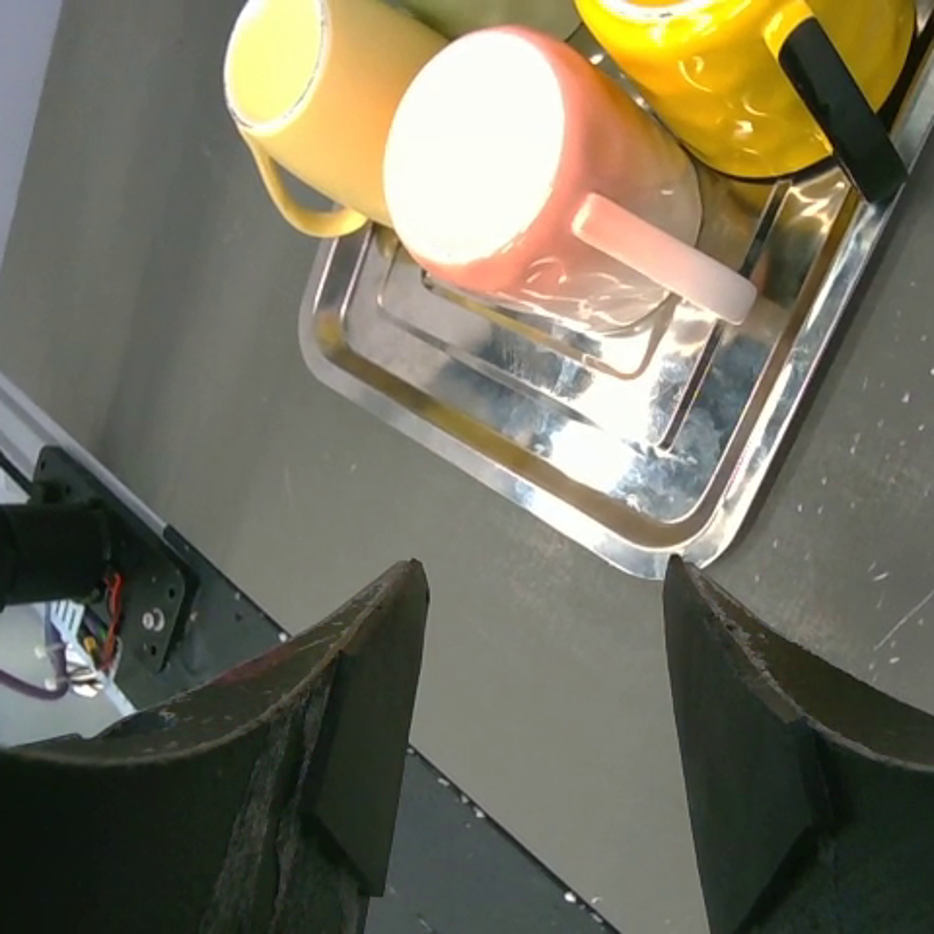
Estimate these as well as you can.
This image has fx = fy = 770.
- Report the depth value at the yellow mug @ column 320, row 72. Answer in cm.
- Approximately 25.6 centimetres
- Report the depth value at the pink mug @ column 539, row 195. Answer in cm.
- Approximately 22.3 centimetres
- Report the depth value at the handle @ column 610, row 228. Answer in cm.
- Approximately 22.7 centimetres
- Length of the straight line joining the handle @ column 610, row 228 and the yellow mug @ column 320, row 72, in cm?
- Approximately 11.8 centimetres
